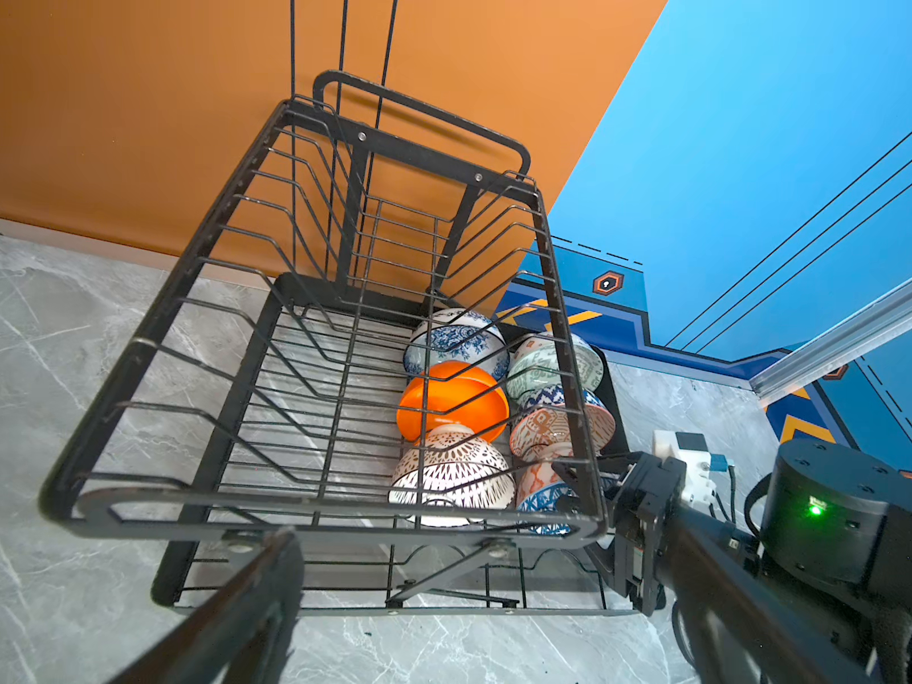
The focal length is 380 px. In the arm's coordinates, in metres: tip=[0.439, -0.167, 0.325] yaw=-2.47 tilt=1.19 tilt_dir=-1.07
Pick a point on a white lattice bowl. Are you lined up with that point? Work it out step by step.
White lattice bowl: at (468, 461)
Spot straight below the gripper: (341, 643)
Error right in the image ≈ 0.065 m
Error up in the image ≈ 0.108 m
Image right, in the arm's axes = (cos(yaw), sin(yaw)) = (cos(-2.47), sin(-2.47)) = (-0.783, -0.622)
Image up, in the arm's axes = (-sin(yaw), cos(yaw)) = (0.622, -0.783)
Move = error right × image right + error up × image up = 0.065 × (-0.783, -0.622) + 0.108 × (0.622, -0.783) = (0.016, -0.125) m
New position = tip + move = (0.439, -0.167) + (0.016, -0.125) = (0.455, -0.292) m
Distance to move = √(0.016² + (-0.125)²) = 0.126 m
Lined up (within 0.02 m)? 0.126 ≥ 0.02, so no
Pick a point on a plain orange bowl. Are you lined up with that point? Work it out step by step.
Plain orange bowl: at (488, 411)
Spot straight below the gripper: (341, 643)
Error right in the image ≈ 0.096 m
Error up in the image ≈ 0.174 m
Image right, in the arm's axes = (cos(yaw), sin(yaw)) = (cos(-2.47), sin(-2.47)) = (-0.783, -0.622)
Image up, in the arm's axes = (-sin(yaw), cos(yaw)) = (0.622, -0.783)
Move = error right × image right + error up × image up = 0.096 × (-0.783, -0.622) + 0.174 × (0.622, -0.783) = (0.033, -0.196) m
New position = tip + move = (0.439, -0.167) + (0.033, -0.196) = (0.472, -0.363) m
Distance to move = √(0.033² + (-0.196)²) = 0.199 m
Lined up (within 0.02 m)? 0.199 ≥ 0.02, so no
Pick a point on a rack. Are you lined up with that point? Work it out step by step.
Rack: at (313, 407)
Spot straight below the gripper: (341, 643)
Error right in the image ≈ -0.071 m
Error up in the image ≈ 0.188 m
Image right, in the arm's axes = (cos(yaw), sin(yaw)) = (cos(-2.47), sin(-2.47)) = (-0.783, -0.622)
Image up, in the arm's axes = (-sin(yaw), cos(yaw)) = (0.622, -0.783)
Move = error right × image right + error up × image up = -0.071 × (-0.783, -0.622) + 0.188 × (0.622, -0.783) = (0.173, -0.103) m
New position = tip + move = (0.439, -0.167) + (0.173, -0.103) = (0.612, -0.270) m
Distance to move = √(0.173² + (-0.103)²) = 0.201 m
Lined up (within 0.02 m)? 0.201 ≥ 0.02, so no
